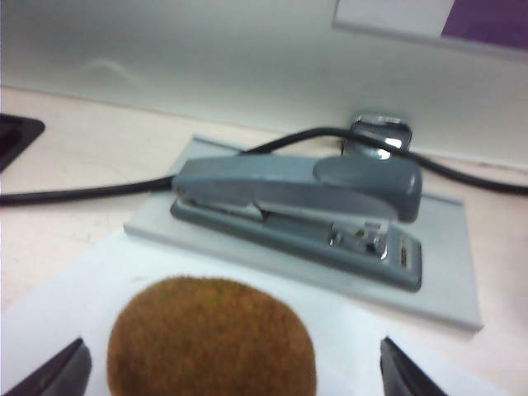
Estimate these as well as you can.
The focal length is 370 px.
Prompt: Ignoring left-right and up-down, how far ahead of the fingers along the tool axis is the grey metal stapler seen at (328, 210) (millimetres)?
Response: 85

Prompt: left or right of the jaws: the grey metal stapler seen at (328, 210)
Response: right

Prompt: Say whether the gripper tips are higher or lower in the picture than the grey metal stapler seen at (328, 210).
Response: lower

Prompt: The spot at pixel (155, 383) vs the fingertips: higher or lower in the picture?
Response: lower

